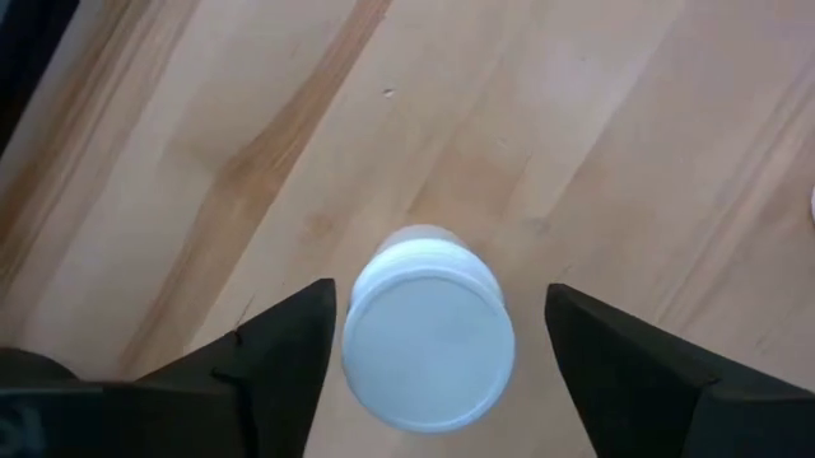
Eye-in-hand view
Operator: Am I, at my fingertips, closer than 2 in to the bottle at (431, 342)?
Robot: yes
